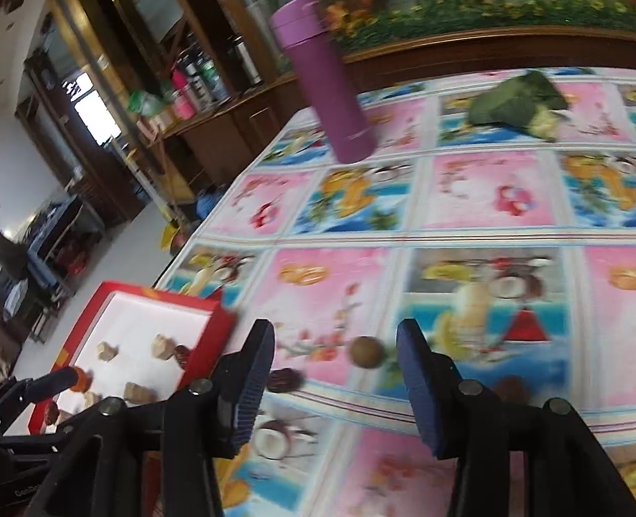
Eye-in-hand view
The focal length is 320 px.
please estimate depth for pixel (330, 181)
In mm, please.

393 mm

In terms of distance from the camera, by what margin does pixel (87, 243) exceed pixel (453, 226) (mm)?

3103 mm

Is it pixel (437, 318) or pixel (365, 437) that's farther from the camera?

pixel (437, 318)

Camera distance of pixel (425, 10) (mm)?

875 mm

